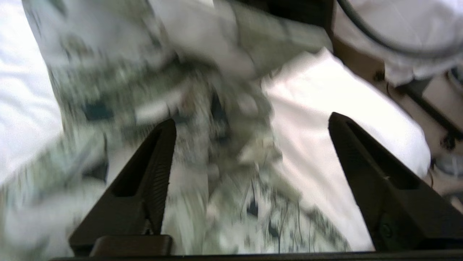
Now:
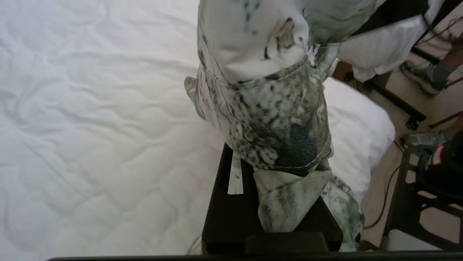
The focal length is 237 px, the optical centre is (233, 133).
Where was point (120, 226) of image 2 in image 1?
out of view
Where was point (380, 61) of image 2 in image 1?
[423, 59]
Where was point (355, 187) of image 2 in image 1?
[353, 239]
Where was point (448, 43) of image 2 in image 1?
out of view
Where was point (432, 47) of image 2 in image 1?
out of view
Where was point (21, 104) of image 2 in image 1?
out of view
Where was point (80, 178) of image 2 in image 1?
out of view
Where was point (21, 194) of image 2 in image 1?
out of view
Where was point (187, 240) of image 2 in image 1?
out of view
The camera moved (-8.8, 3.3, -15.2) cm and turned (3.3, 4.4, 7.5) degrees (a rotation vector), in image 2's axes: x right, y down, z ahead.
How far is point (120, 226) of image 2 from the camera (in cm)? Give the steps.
In image 1: out of view, so can't triangulate
Depth ≈ 39.3 cm
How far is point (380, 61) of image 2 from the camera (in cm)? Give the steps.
In image 1: (423, 59)
Lens distortion: small
Corrected for the turn = (423, 59) rotated by (-3.3, -4.4, -7.5) degrees = (382, 56)
Parallax in y = 56 - 61 = -5 px, too small to triangulate
Depth ≈ 101.2 cm
